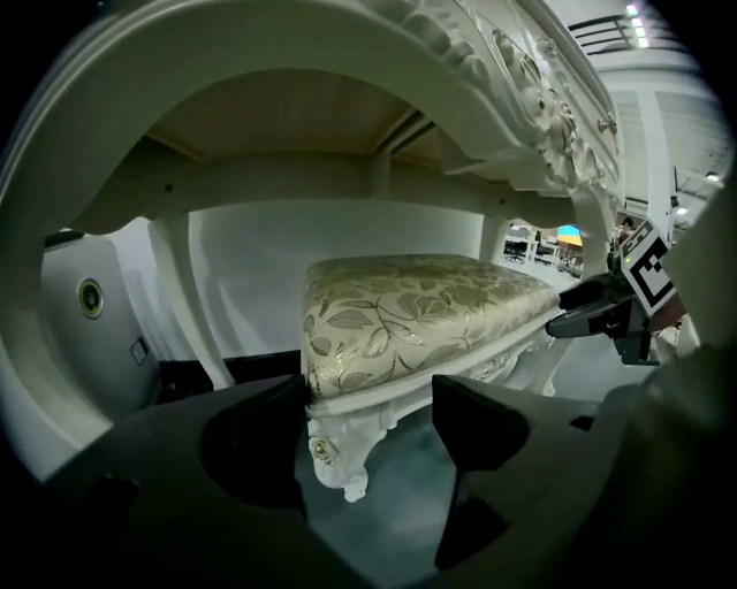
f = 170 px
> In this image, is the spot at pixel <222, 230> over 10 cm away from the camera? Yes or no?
yes
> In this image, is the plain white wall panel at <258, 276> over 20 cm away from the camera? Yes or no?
yes
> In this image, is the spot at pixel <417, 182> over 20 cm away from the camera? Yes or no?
yes
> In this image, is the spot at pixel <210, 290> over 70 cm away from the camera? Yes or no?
no
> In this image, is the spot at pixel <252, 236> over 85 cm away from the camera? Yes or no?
no
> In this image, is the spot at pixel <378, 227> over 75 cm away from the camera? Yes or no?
no
